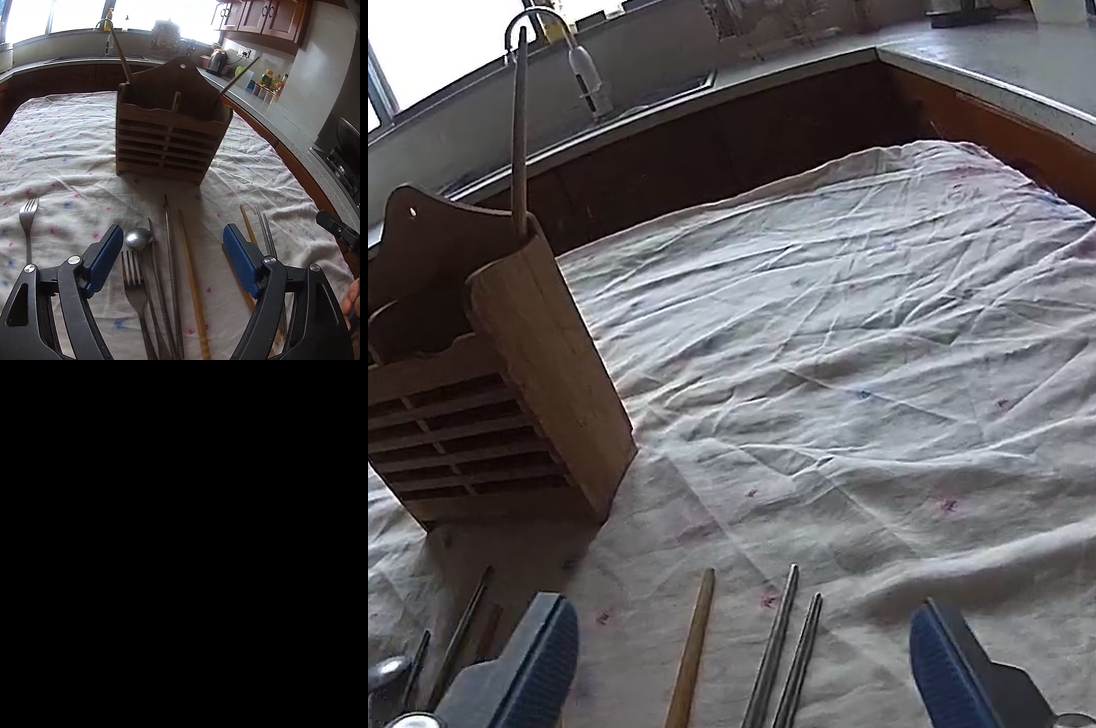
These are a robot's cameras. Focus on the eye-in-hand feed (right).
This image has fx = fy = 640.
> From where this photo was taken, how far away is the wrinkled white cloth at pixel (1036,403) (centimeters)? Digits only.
27.3
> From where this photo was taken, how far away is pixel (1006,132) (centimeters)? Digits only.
65.3
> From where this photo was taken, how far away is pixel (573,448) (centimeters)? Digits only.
30.2
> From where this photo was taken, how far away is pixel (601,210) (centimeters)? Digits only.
136.2
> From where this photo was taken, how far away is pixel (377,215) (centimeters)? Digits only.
192.8
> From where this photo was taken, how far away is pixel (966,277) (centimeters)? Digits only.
39.1
